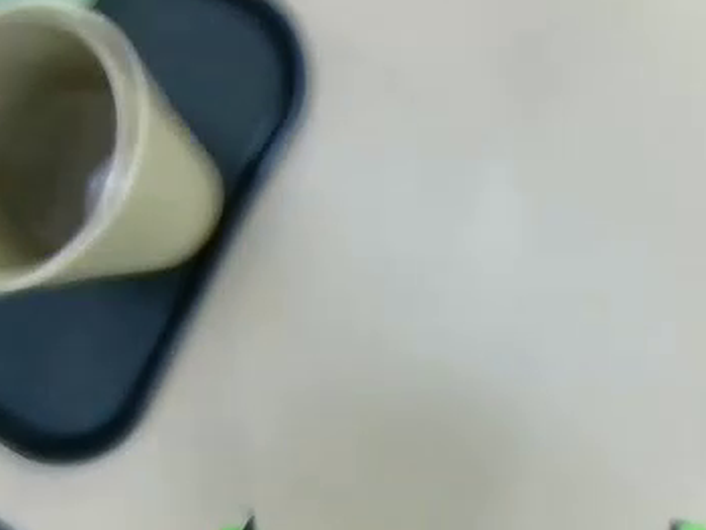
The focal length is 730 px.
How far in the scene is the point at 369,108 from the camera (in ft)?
1.160

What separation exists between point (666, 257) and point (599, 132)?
72 mm

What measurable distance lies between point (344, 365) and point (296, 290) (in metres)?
0.043

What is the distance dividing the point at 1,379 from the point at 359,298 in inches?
7.55

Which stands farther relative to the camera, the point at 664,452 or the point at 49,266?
the point at 664,452

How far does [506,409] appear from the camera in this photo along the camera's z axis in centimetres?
34.7

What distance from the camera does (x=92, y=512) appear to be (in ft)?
1.151

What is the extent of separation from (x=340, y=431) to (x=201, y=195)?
0.430 feet

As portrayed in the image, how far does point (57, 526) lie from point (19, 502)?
0.025 m

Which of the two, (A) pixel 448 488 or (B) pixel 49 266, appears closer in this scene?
(B) pixel 49 266

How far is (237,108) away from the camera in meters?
0.352

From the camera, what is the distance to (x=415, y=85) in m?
0.353

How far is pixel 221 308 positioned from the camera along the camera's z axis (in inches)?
13.88

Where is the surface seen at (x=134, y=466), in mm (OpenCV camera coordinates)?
(-112, 98, 351)

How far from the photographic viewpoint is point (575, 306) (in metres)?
0.347

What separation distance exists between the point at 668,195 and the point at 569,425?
128 millimetres

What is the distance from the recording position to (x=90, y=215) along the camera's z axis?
35.1 centimetres

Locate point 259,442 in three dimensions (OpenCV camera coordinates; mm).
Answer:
(-47, 85, 350)

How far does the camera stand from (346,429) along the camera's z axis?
1.145 feet

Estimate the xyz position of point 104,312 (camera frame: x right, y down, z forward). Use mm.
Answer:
(-124, 21, 351)
